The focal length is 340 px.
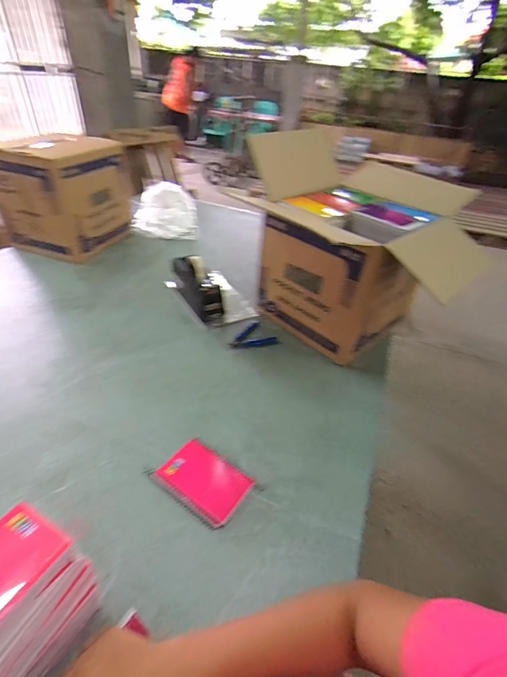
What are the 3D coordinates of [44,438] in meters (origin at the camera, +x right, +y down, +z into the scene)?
(-0.354, 0.169, 0.570)

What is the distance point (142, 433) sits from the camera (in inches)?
23.43

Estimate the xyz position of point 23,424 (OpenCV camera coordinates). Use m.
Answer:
(-0.401, 0.149, 0.586)

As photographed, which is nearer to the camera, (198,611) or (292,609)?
(292,609)

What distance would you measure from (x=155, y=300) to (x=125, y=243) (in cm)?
37.2

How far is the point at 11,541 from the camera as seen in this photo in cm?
32.5

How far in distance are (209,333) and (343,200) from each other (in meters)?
0.44

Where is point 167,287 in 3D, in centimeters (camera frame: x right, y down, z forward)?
(-25.0, -14.8, 97.5)

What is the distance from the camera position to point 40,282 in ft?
3.13

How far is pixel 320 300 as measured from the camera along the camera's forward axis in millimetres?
739

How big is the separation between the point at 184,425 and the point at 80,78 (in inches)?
93.57

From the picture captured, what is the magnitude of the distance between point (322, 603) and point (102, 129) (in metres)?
2.71

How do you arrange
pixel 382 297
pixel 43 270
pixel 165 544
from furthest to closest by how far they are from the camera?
pixel 43 270, pixel 382 297, pixel 165 544

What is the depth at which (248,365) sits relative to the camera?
0.73 m

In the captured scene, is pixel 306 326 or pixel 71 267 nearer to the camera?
pixel 306 326

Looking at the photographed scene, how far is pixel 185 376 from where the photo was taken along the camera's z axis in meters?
0.73

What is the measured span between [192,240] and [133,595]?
1.10 meters

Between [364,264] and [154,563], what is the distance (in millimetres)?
582

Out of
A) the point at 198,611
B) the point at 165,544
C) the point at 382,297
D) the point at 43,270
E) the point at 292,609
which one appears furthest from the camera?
the point at 43,270

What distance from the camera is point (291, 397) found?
68.7 centimetres

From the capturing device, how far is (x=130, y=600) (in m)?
0.42

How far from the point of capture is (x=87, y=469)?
0.54 meters

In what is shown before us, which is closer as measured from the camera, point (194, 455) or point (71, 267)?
point (194, 455)
